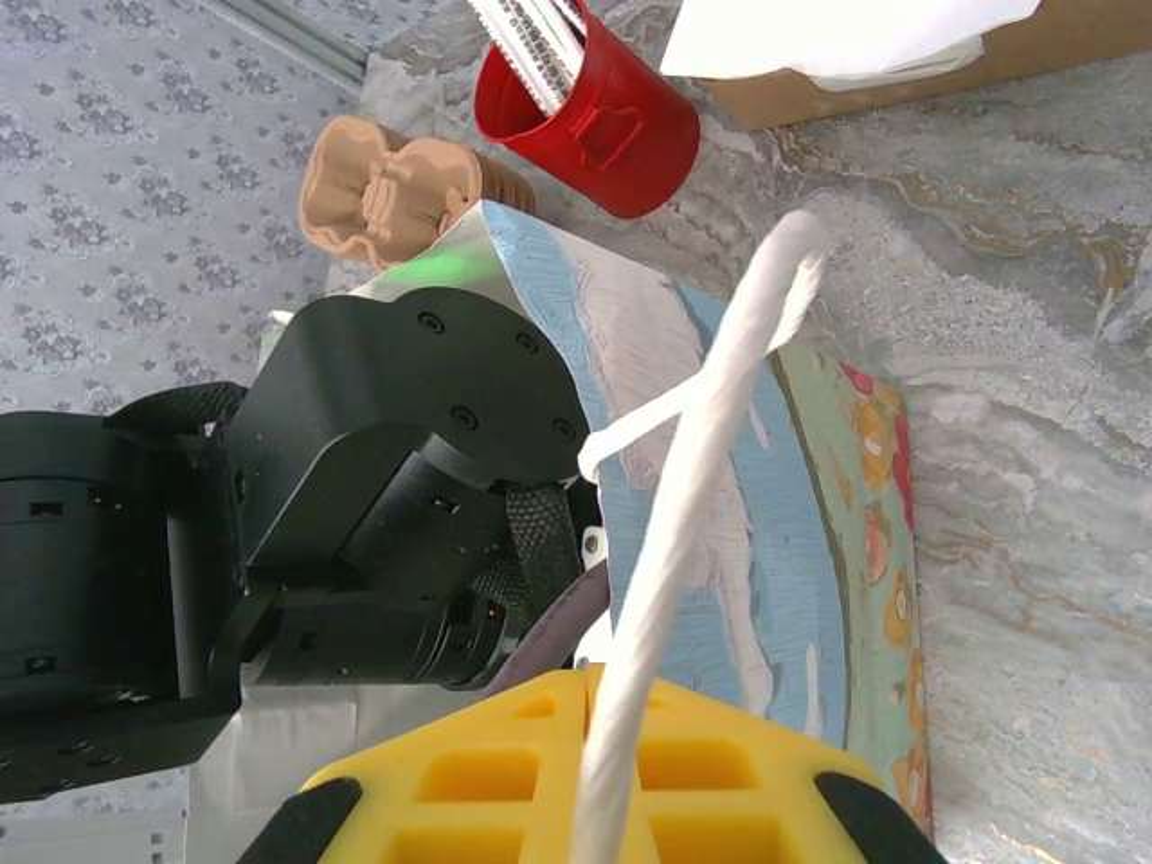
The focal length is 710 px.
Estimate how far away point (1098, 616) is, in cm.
28.4
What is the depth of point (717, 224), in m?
0.445
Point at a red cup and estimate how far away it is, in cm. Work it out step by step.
Location: (621, 143)
Opposite edges: (538, 167), (640, 60)
Size in pixels = √((640 - 538)² + (167 - 60)²) = 148 px
Actual size ≈ 8.6 cm
Distance = focal length · actual size / size in pixels = 710 · 8.6 / 148 = 41.3 cm
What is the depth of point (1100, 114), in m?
0.313
